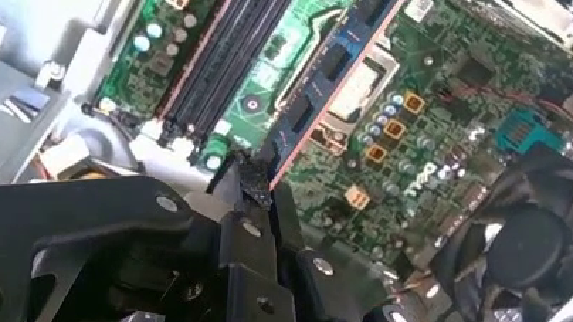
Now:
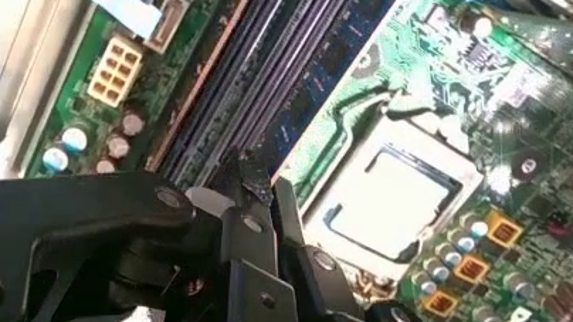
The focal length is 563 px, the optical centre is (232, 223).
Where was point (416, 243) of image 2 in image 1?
[359, 109]
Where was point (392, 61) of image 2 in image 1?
out of view
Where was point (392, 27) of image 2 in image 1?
out of view
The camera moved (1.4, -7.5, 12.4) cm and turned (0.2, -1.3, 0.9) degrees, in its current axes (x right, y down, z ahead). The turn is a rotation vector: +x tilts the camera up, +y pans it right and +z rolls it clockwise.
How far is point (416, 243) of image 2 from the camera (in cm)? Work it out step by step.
Match in image 1: (359, 109)
Lens distortion: small
Corrected for the turn = (359, 109) rotated by (-0.2, 1.3, -0.9) degrees = (371, 108)
Shift in y = 108 - 243 = -135 px
Pixels from centre = 108 - 223 = -115 px
Depth = (focal length * move down - pixels from centre * move ahead) / shift = (563 * (-7.5) - (-115) * 12.4) / (-135) = (-4222.5 - (-1426)) / (-135) = -2796.5 / (-135) = 20.7 cm
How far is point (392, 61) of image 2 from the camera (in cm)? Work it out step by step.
Match in image 1: out of view, so can't triangulate
Estimated depth: about 18.3 cm
